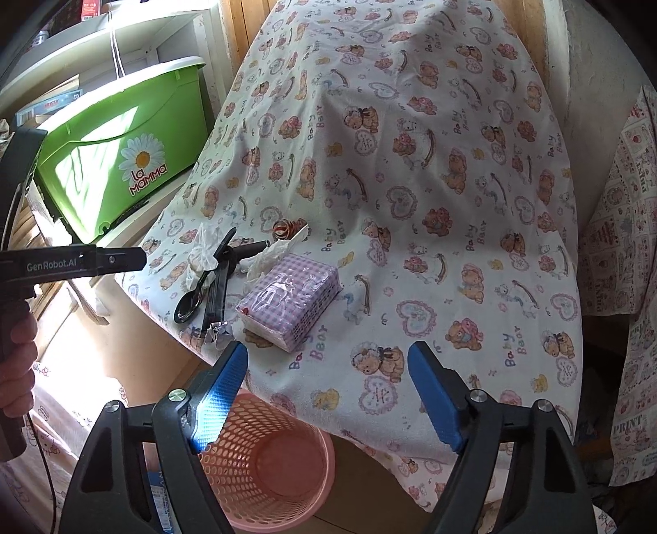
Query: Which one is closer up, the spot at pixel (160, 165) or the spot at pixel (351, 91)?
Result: The spot at pixel (351, 91)
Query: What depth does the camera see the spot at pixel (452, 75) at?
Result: Approximately 20.3 cm
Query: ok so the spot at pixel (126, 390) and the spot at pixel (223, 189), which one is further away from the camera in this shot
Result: The spot at pixel (126, 390)
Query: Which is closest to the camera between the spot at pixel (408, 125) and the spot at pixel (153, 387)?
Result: The spot at pixel (408, 125)
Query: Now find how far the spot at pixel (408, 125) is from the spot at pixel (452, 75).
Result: Approximately 11.7 cm
